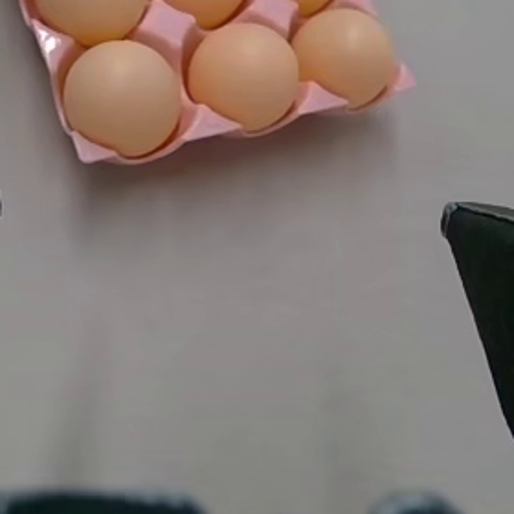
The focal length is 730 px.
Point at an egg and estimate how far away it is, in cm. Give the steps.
Location: (120, 94)
Opposite edges: (70, 69), (177, 122)
Span in pixels = sqrt((177 - 70)**2 + (122 - 69)**2) = 119 px
Real span ~ 3.8 cm
Distance from the camera = focal length * real span / span in pixels = 730 * 3.8 / 119 = 23.3 cm
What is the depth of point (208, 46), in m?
0.255
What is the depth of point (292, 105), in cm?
25.8
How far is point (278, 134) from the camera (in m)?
0.281
